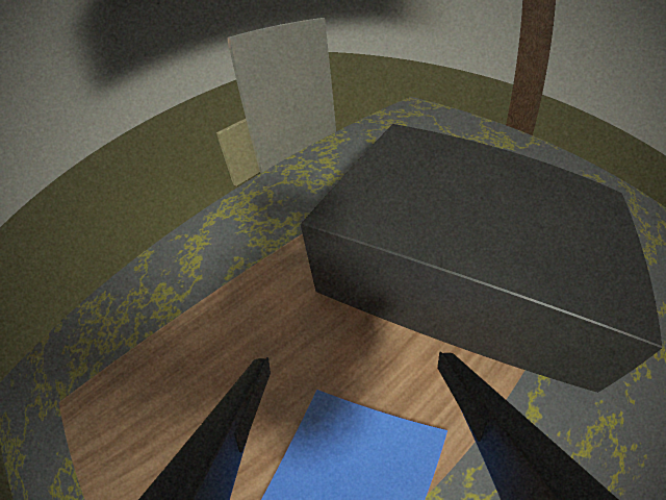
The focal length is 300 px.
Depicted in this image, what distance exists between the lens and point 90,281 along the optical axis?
1337 millimetres

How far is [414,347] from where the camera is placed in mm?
188

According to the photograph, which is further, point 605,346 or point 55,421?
point 55,421

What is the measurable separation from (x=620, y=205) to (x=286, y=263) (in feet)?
0.968

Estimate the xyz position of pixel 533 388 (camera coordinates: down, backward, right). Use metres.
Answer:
(0.094, -0.156, 0.136)

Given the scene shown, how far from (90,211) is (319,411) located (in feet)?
8.744

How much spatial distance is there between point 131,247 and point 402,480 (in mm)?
1852

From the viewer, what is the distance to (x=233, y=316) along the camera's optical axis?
0.715 ft

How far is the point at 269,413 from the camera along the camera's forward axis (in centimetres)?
16.5

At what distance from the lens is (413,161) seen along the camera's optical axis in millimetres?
213

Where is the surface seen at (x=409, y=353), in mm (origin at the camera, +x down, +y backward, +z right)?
(69, -186, 51)

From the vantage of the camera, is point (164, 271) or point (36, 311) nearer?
point (164, 271)

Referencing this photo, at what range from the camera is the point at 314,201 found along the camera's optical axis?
31.1 cm

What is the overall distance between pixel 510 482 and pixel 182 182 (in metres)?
2.250

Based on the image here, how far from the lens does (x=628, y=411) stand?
12.0 cm

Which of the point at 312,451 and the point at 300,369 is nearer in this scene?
the point at 312,451

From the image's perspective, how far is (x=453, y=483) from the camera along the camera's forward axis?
125mm
